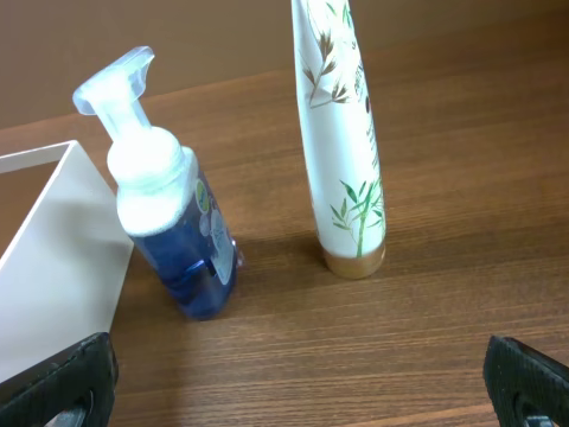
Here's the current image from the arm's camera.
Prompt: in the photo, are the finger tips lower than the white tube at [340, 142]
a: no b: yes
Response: b

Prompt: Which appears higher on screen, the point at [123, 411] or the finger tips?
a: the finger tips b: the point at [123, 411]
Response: a

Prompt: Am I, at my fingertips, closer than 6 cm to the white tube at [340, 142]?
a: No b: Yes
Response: a

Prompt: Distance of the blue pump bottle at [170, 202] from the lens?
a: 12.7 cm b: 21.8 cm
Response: b

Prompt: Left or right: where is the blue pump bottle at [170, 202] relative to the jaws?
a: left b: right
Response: a

